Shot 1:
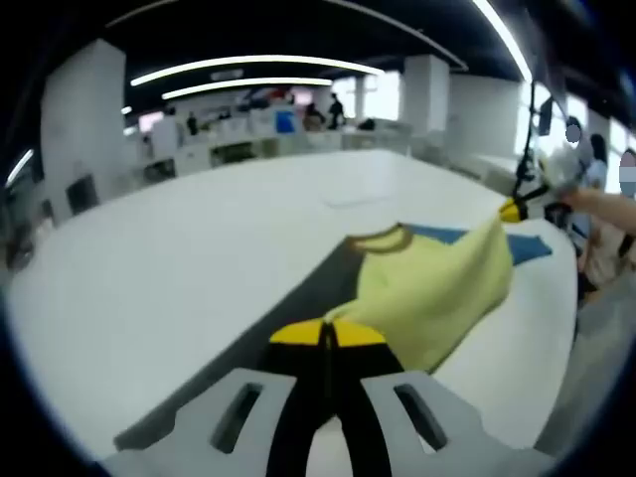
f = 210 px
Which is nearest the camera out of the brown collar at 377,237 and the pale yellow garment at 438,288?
pale yellow garment
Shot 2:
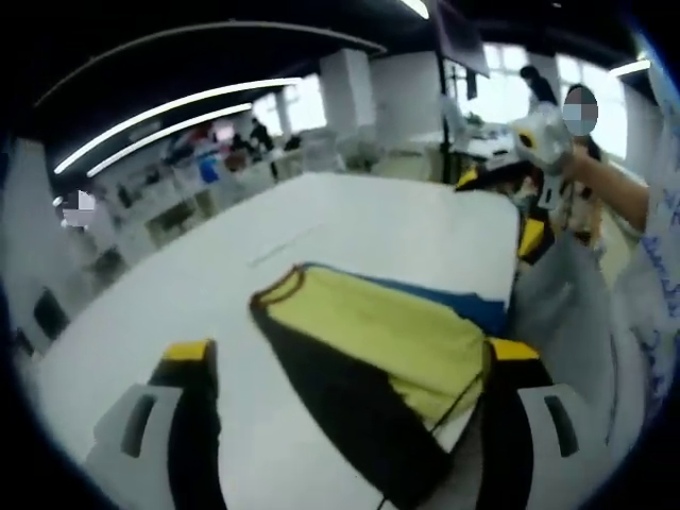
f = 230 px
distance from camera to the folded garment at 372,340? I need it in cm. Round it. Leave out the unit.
32
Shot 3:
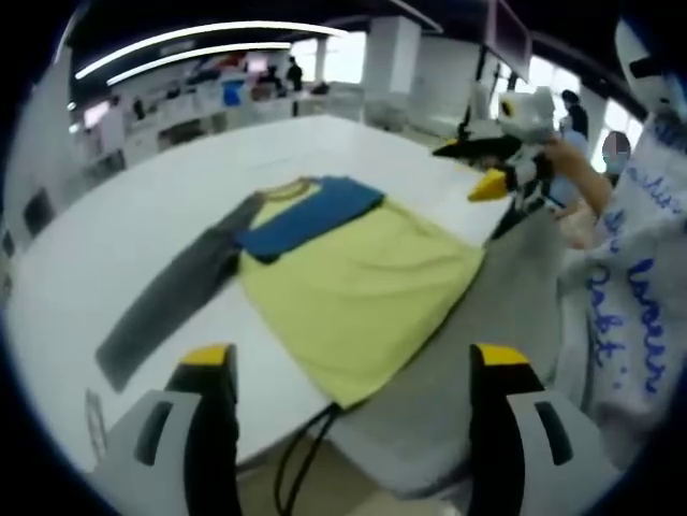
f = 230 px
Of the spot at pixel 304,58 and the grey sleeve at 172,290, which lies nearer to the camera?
grey sleeve at 172,290
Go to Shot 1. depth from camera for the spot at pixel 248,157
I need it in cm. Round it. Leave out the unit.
294
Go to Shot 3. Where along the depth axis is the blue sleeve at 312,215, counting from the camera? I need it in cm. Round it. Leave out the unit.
43
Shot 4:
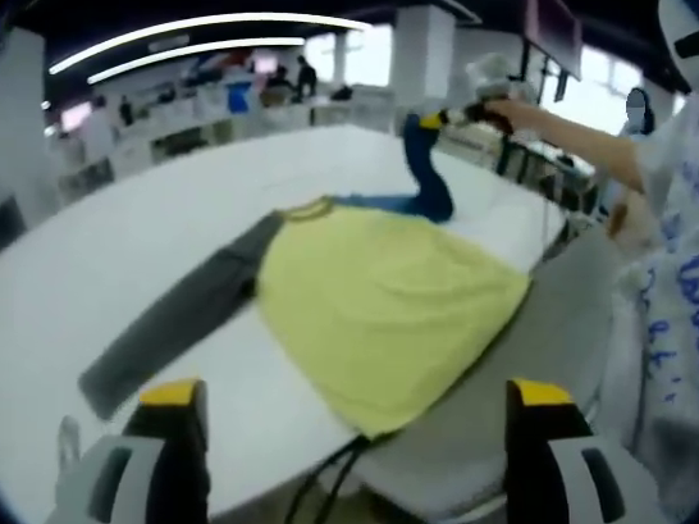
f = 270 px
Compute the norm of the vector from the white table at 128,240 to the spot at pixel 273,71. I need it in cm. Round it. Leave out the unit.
539
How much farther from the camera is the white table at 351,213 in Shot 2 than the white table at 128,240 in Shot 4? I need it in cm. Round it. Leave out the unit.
29
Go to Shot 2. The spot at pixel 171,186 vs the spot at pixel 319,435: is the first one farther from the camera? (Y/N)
Y.
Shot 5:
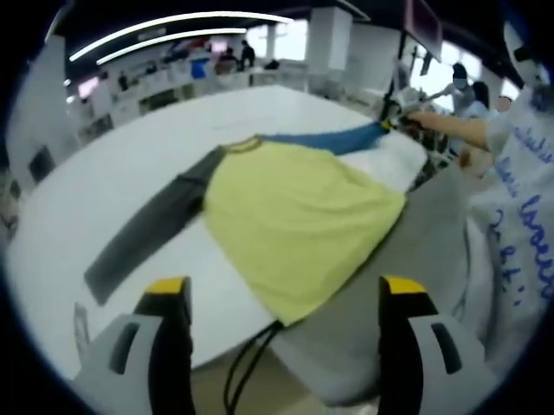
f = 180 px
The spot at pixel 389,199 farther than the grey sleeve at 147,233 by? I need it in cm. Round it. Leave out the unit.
11
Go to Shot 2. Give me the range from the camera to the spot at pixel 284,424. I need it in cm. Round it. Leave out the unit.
22
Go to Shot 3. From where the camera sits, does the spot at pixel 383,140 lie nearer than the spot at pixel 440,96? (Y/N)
Y.
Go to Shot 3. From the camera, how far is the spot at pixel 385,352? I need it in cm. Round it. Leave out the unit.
25
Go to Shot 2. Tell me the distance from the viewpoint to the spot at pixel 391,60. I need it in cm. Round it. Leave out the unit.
347
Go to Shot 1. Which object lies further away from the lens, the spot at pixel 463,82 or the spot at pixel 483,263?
spot at pixel 463,82
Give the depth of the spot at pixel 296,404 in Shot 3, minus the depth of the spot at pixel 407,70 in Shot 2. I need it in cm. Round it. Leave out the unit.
-327
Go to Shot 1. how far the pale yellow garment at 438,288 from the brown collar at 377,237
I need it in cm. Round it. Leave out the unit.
20
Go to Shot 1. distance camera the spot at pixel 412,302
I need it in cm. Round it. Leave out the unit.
16
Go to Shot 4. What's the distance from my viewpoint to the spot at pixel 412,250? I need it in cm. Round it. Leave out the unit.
45
